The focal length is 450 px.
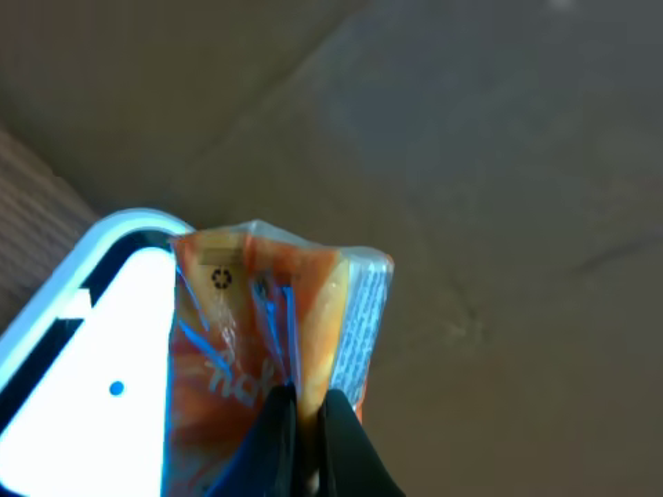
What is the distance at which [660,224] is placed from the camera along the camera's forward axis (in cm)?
18.1

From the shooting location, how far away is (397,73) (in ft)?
0.579

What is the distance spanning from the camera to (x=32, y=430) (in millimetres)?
109

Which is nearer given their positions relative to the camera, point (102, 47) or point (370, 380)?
point (102, 47)

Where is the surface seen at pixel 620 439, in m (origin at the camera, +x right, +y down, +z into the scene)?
(0.153, 0.101, 0.241)

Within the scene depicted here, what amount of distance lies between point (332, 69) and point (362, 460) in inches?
6.17

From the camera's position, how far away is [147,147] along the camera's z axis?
0.220m

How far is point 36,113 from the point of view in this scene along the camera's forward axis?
0.224 metres

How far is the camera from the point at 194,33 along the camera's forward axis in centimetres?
18.7

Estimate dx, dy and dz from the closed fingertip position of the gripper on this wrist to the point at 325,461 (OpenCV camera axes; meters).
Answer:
(0.003, -0.004, -0.031)

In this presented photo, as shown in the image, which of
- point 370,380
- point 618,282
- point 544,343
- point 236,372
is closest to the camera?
point 236,372

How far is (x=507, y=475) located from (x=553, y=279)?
5.68 inches

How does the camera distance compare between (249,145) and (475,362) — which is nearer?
(249,145)

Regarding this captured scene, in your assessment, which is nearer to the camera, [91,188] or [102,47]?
[102,47]

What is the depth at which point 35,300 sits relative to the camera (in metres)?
0.120

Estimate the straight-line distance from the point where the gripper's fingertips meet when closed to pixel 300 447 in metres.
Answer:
0.020

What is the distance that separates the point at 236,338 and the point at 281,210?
13.0 cm

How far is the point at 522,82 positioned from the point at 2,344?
0.187 m

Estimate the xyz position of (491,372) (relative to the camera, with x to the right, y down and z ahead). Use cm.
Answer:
(8.4, 6.5, 23.9)

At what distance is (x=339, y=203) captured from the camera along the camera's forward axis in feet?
0.694

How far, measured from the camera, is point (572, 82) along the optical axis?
0.164 meters

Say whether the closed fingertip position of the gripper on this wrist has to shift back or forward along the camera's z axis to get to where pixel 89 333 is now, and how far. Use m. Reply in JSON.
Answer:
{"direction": "forward", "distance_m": 0.030}

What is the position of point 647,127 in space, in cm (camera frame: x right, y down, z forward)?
(11.4, -4.4, 16.6)

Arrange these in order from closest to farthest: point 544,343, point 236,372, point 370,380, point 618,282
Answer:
1. point 236,372
2. point 618,282
3. point 544,343
4. point 370,380

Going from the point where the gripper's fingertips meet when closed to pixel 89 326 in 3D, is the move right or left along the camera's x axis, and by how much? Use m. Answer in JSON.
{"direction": "left", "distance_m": 0.065}

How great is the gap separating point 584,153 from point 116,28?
204mm

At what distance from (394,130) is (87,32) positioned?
0.147 metres
